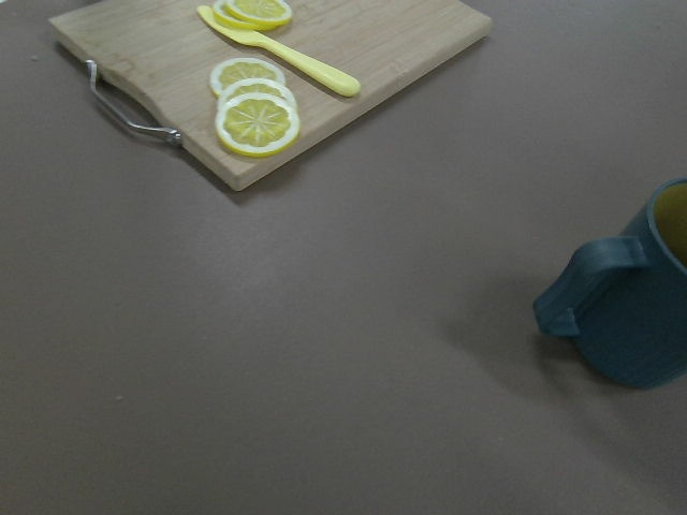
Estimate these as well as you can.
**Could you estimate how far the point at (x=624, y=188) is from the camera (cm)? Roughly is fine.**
about 39 centimeters

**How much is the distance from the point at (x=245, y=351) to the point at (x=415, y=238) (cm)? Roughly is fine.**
about 14 centimeters

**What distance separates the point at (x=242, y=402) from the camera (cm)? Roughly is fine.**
about 26 centimeters

